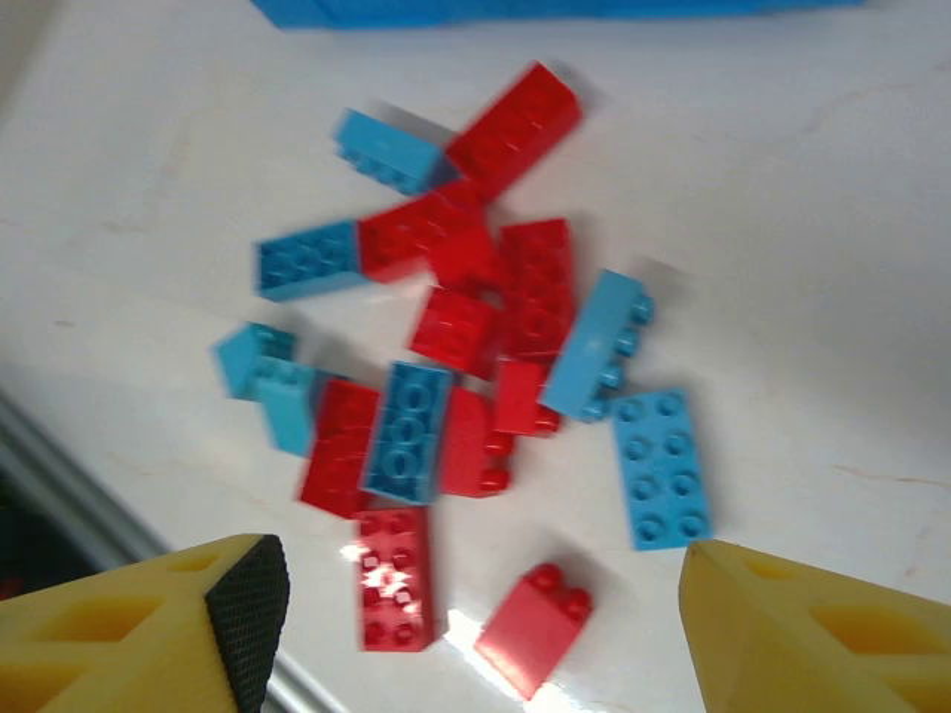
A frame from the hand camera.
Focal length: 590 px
Q1. Distance the end effector must still advance to draw even with the light blue brick at (315,260)? Answer in mm. No need to be exact. Digits only.
A1. 237

Q2. how far do I still have to push forward to be even with the light blue lego at (602,337)
Answer in mm. No need to be exact. Digits only.
A2. 153

Q3. What is the lateral distance, with direction, from the gripper tips to the light blue brick at (315,260)? Answer in mm. No need to be exact.
A3. left: 89

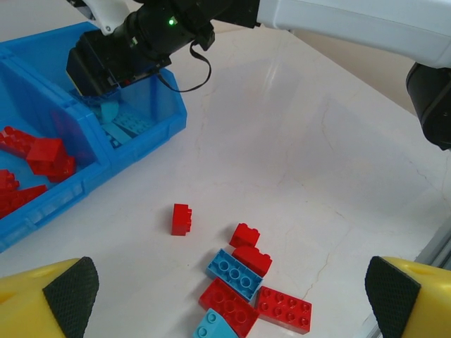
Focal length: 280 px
Q4. Distance the end effector must still advance to draw even with the small red lego at (277,308)? Answer in mm. No need to be exact. Digits only.
A4. 147

Q5. how far do I still have to push forward to be even with the blue bin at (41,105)
Answer in mm. No need to be exact. Digits only.
A5. 299

Q6. What is the lateral distance, with direction, from the gripper tips to the blue bin? Answer in mm. No need to be exact.
A6. left: 252

